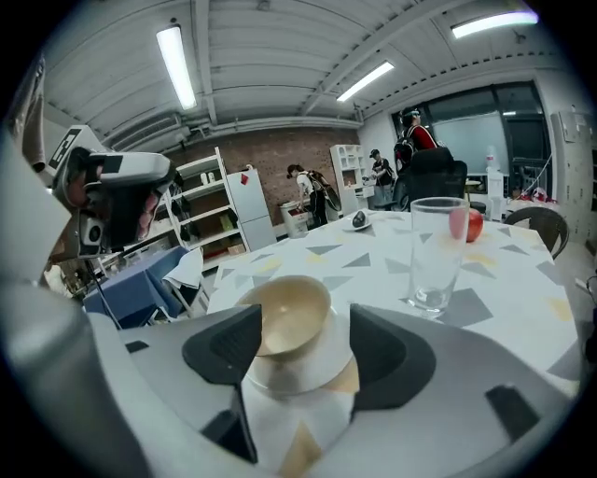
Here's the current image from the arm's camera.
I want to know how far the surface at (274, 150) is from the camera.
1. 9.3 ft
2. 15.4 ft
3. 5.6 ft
1
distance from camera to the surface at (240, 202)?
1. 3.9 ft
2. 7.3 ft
2
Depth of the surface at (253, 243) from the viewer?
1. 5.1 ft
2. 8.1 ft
2
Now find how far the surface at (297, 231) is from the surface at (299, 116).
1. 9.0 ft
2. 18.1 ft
1
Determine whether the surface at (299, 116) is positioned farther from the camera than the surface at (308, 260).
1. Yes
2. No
1
